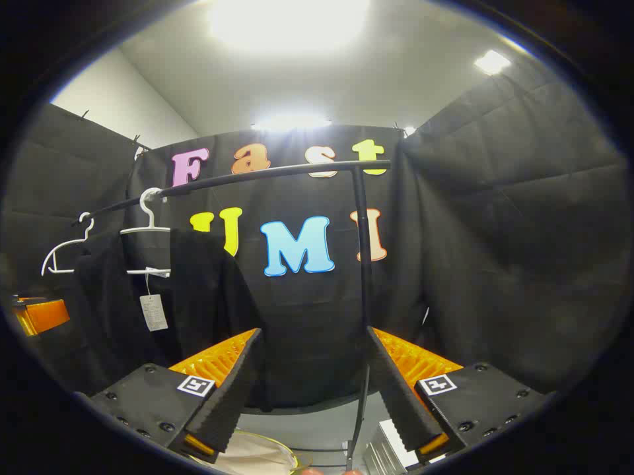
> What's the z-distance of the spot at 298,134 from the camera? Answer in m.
Approximately 1.153 meters
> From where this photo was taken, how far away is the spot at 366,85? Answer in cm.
Approximately 187.5 centimeters
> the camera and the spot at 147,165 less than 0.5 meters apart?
No
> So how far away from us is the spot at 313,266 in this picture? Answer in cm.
Approximately 100.1 centimeters
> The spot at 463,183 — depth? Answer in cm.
Approximately 68.1 centimeters
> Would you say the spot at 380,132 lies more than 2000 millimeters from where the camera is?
No
